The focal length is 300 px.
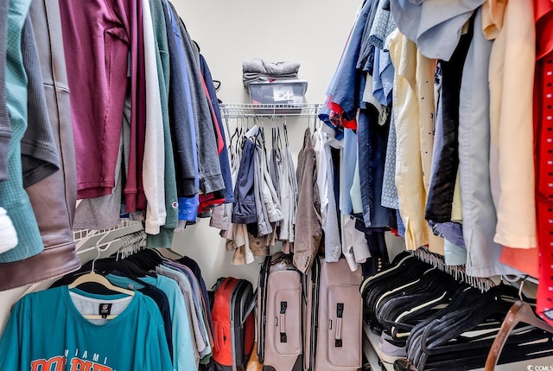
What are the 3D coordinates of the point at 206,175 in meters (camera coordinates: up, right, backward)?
(0.03, -0.23, -0.98)

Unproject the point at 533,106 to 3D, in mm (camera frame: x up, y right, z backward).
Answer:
(136, 444, -510)

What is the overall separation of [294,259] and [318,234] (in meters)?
0.21

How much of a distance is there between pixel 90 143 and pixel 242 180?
1001 mm

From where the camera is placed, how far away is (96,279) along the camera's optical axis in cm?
115

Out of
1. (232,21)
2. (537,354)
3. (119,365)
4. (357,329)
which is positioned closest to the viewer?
(537,354)

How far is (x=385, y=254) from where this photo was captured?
5.31 ft

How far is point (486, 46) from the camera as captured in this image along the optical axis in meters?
0.54

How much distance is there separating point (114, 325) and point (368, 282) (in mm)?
1165

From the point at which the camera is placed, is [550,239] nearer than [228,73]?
Yes

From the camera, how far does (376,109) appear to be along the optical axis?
1.01 metres

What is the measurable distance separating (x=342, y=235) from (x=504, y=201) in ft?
3.65

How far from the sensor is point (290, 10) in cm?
205

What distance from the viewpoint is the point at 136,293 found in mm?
1103

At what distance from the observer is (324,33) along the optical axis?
204cm

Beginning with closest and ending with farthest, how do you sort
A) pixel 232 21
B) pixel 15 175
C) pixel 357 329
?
pixel 15 175 → pixel 357 329 → pixel 232 21

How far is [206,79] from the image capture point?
1274 mm

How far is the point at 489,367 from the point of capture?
750 millimetres

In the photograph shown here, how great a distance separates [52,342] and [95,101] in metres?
0.94

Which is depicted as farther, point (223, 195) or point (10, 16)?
point (223, 195)

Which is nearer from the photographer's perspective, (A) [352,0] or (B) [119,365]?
(B) [119,365]

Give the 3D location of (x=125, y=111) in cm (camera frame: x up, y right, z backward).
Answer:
(20, -41, -80)

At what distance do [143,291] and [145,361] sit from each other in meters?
0.25
